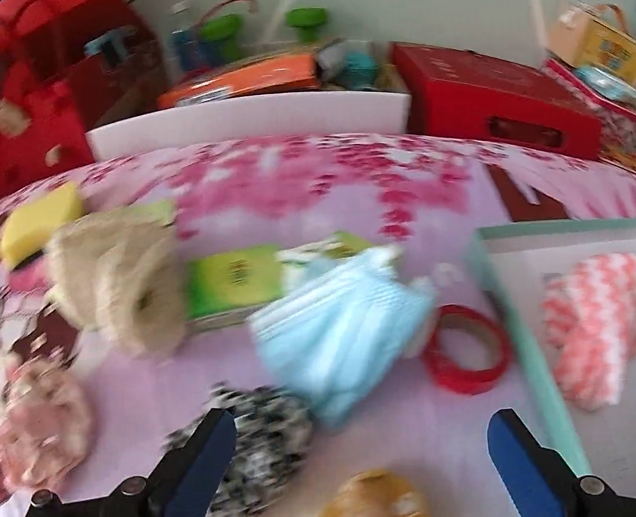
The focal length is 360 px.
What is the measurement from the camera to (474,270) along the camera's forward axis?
0.237 metres

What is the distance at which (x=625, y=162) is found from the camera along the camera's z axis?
0.468 metres

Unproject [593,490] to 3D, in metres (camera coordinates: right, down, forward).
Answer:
(0.062, 0.051, 0.049)

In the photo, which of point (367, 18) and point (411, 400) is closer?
point (411, 400)

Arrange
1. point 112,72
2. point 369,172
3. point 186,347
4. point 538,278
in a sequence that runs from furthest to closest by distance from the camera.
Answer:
point 112,72 > point 369,172 > point 538,278 > point 186,347

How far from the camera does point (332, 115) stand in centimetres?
39.5

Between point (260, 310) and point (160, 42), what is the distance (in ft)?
2.129

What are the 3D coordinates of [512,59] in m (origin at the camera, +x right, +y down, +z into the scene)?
(0.390, -0.449, 0.590)

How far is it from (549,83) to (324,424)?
689 mm

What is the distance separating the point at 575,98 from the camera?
479 millimetres

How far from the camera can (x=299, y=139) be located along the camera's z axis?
37.5 cm

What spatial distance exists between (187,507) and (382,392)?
13.8 centimetres

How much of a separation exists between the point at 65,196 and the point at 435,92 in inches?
17.66

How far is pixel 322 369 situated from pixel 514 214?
0.792 ft

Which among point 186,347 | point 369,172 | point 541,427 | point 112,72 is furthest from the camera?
point 112,72

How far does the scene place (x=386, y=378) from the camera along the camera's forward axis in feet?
0.623

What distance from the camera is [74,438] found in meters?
0.148

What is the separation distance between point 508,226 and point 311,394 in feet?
0.618

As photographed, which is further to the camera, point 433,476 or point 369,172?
point 369,172

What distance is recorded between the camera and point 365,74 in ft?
1.741

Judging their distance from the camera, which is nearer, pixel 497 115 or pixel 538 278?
pixel 538 278

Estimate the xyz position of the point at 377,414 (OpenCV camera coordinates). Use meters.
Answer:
(0.031, 0.083, 0.175)

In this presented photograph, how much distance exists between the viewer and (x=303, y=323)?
6.77 inches
